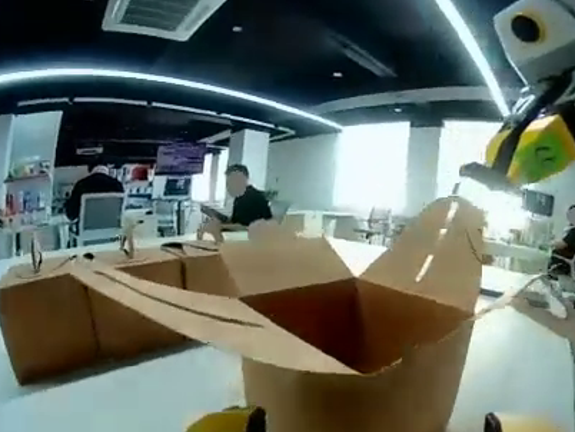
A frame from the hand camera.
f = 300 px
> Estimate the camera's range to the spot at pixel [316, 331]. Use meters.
About 0.192 meters.
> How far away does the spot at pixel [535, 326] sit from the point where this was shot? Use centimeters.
About 28.7 centimeters from the camera.
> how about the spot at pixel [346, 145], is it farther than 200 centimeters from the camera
Yes.
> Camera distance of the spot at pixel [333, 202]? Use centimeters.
Looks like 528.5 centimeters.
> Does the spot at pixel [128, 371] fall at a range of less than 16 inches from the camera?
Yes.
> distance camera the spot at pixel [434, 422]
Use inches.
It's roughly 4.6 inches from the lens.
